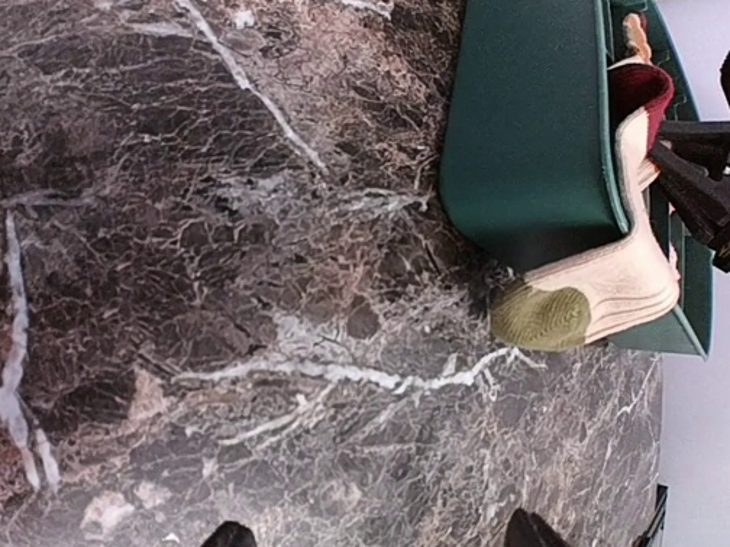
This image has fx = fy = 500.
Q1. Which is further off, the spot at pixel 659,475 or the spot at pixel 261,35?
A1. The spot at pixel 659,475

Q2. Which is further off, the spot at pixel 103,39 or the spot at pixel 666,7?
A2. The spot at pixel 666,7

Q3. Which is further off, the spot at pixel 610,541 or the spot at pixel 572,174?
A3. The spot at pixel 610,541

Q4. Tell me if the spot at pixel 665,502 is nearer to the camera than 100 cm. Answer yes or no.
A4. Yes

